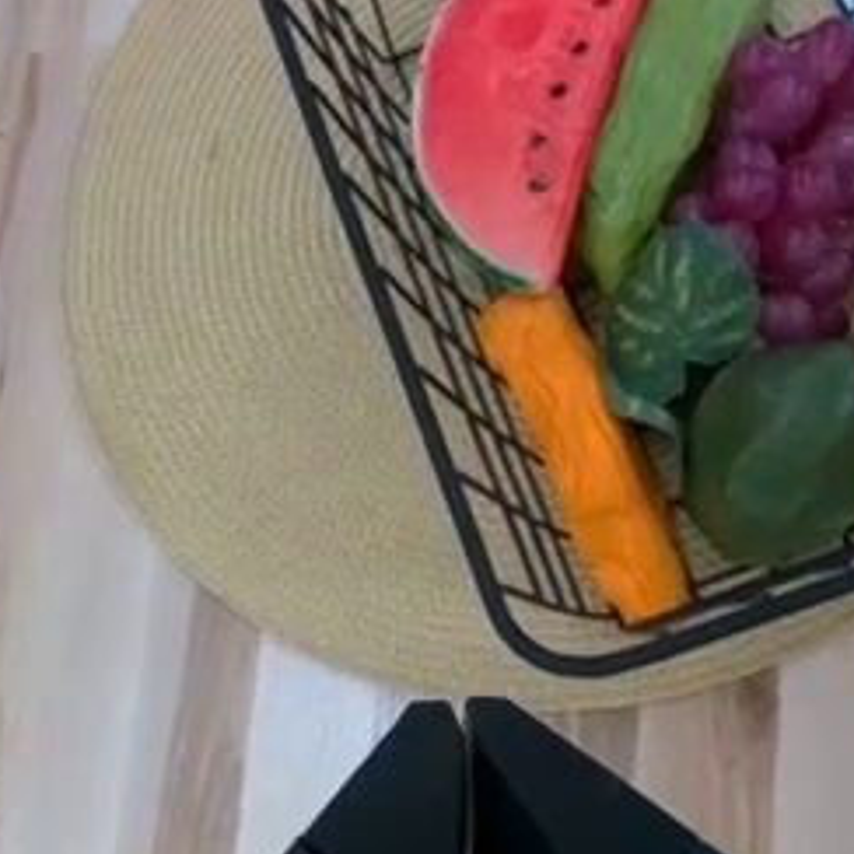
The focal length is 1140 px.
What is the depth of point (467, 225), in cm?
36.1
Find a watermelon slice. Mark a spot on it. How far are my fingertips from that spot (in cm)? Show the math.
Where the fingertips would meet: pixel (455, 751), depth ≈ 11.0 cm
Watermelon slice: pixel (544, 5), depth ≈ 36.8 cm
Ahead = object depth - fingertip depth = 36.8 - 11.0 = 25.8 cm
Right of the fingertips ≈ 5.3 cm
Down from the fingertips ≈ -19.8 cm
Distance = sqrt(ahead^2 + right^2 + down^2) = sqrt(25.8^2 + 5.3^2 + (-19.8)^2) = 33.0 cm
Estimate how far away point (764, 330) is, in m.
0.349
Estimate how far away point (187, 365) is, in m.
0.426
